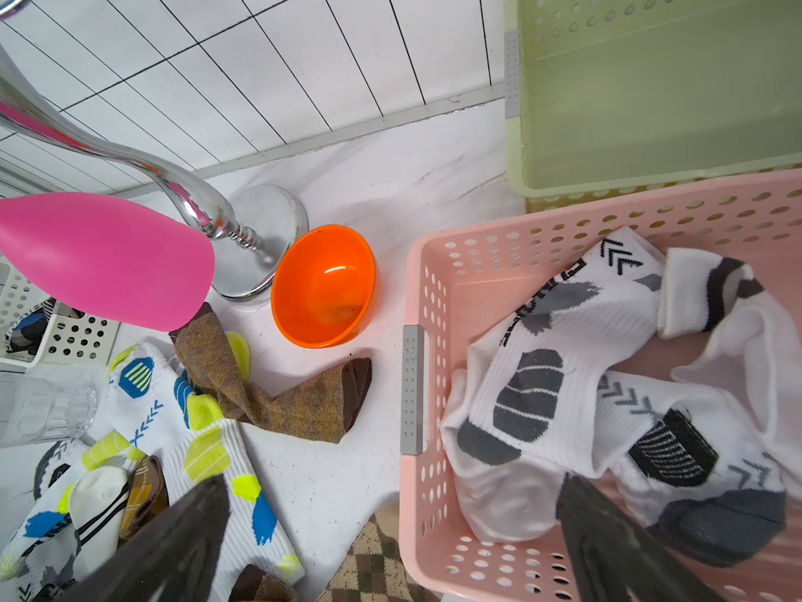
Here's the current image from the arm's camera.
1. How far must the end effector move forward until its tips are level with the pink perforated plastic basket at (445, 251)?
Something like 19.3 cm.
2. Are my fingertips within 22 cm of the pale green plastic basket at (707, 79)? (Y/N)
N
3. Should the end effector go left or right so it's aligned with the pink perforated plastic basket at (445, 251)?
right
